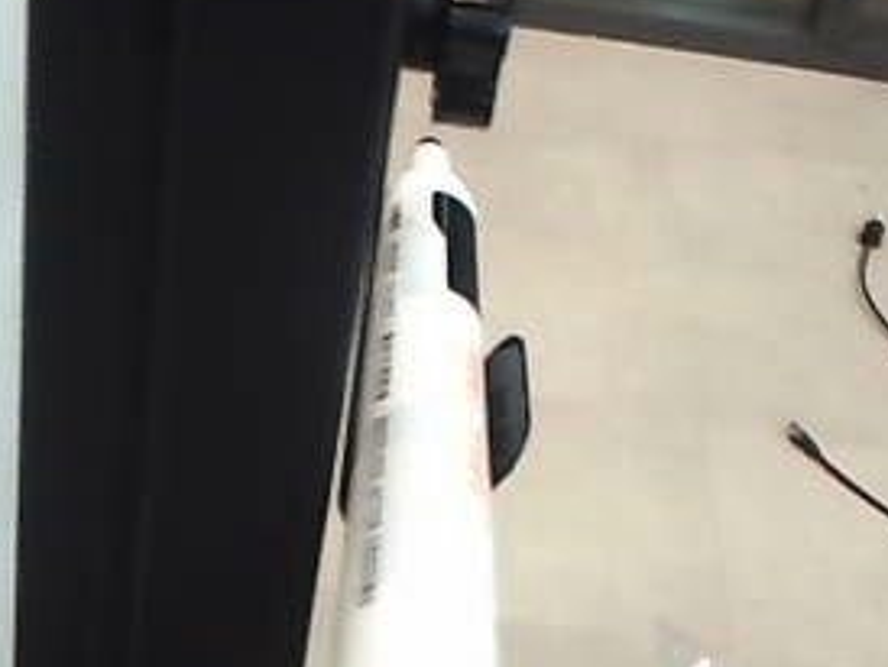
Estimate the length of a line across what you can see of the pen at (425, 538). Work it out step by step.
Actual span ≈ 1.5 cm
Endpoints: (343, 534), (495, 543)
Span in pixels = √((495 − 343)² + (543 − 534)²) = 152 px
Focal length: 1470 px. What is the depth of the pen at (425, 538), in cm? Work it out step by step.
Distance = focal length × actual span ÷ span in pixels = 1470 × 1.5 ÷ 152 = 14.5 cm
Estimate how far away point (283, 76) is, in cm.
13.2
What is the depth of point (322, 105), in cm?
13.3
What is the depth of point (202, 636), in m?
0.168
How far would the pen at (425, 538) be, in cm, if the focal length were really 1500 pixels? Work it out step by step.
Distance = focal length × actual span ÷ span in pixels = 1500 × 1.5 ÷ 152 = 14.8 cm
